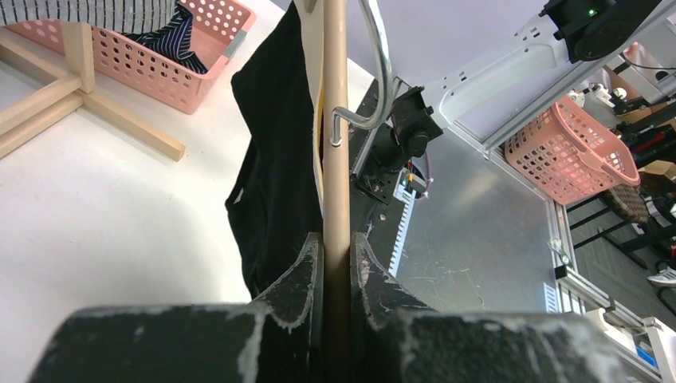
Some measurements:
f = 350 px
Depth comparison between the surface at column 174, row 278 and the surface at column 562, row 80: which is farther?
The surface at column 562, row 80 is further.

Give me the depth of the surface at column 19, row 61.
Its depth is about 402 millimeters.

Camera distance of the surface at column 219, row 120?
I'd say 519 millimeters.

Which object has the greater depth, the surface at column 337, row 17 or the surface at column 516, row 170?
I think the surface at column 516, row 170.

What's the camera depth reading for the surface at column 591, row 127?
Close to 918 millimeters.

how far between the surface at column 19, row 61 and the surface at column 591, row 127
The distance is about 1170 millimeters.

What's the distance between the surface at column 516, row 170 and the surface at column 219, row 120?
It comes to 739 millimeters.

